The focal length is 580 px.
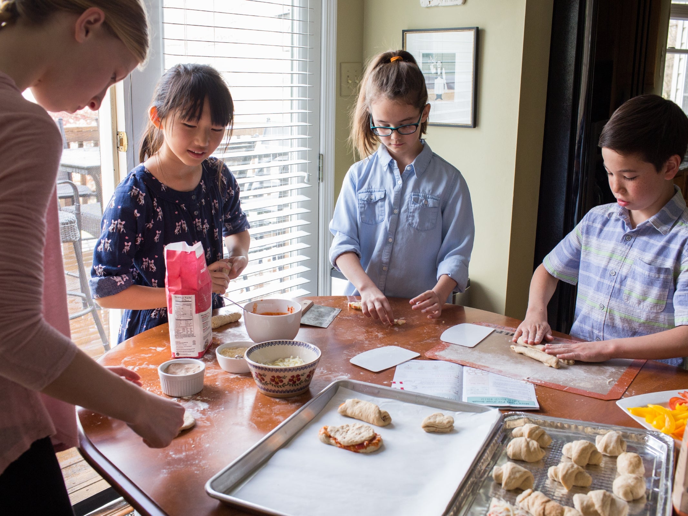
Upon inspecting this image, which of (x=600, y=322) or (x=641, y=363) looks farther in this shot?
(x=600, y=322)

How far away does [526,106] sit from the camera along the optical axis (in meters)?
2.69

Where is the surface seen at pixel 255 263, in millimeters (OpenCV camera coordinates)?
(-435, 28, 2863)

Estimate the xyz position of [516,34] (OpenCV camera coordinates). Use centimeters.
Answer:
(78, -101, 258)

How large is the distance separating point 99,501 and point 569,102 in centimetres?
263

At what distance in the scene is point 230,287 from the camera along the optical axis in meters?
2.73

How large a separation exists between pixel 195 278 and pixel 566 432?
80 centimetres

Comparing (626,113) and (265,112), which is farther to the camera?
(265,112)

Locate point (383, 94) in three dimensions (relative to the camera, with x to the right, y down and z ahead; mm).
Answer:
(123, -509, 1786)

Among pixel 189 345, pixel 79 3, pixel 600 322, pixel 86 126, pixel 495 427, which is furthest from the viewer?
pixel 86 126

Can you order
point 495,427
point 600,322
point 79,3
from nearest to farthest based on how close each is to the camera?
1. point 79,3
2. point 495,427
3. point 600,322

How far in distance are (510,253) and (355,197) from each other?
112 cm

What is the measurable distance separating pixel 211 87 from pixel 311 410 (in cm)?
93

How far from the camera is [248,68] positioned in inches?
103

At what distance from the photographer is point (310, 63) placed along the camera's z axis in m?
2.90

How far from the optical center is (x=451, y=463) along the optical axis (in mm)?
941

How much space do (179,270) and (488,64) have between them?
2.02 meters

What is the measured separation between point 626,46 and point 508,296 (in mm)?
1375

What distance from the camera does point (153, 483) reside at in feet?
2.87

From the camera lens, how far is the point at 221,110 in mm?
1582

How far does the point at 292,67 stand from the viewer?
9.33ft

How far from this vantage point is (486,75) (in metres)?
2.72

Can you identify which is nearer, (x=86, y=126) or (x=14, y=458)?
(x=14, y=458)
